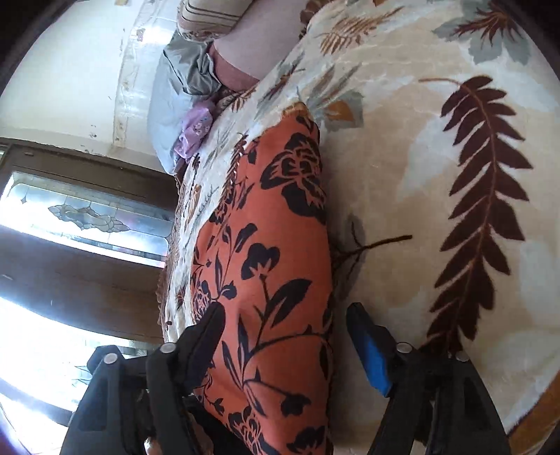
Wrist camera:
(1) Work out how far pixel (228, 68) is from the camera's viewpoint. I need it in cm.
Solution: Roughly 43.5 centimeters
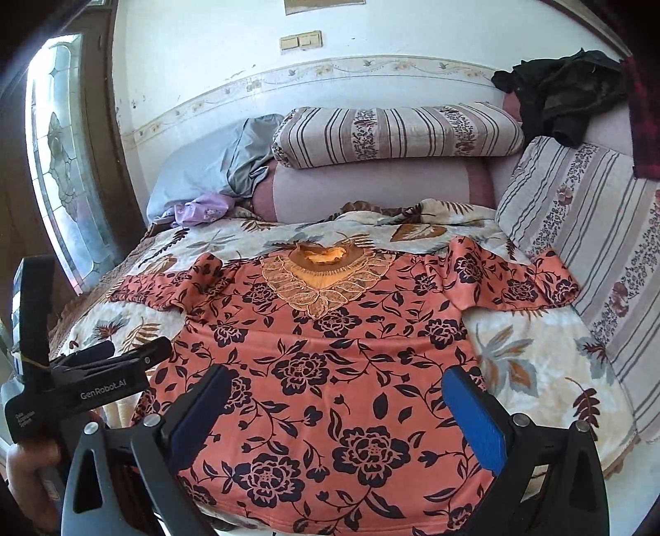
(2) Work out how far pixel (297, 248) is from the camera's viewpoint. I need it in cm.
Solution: Roughly 55.1 centimeters
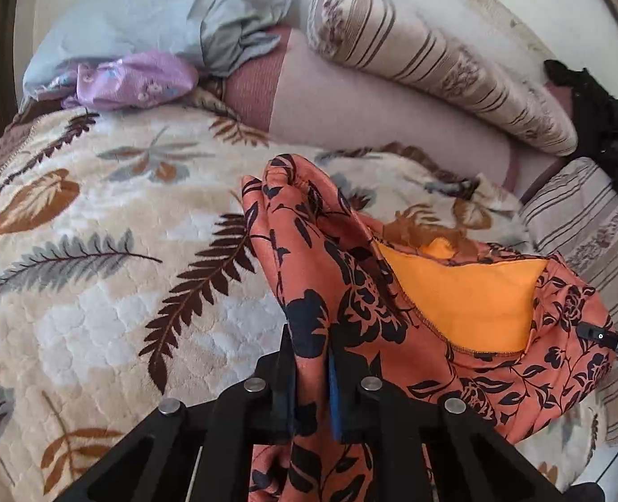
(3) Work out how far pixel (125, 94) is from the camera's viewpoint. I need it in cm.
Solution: Roughly 30.4 centimeters
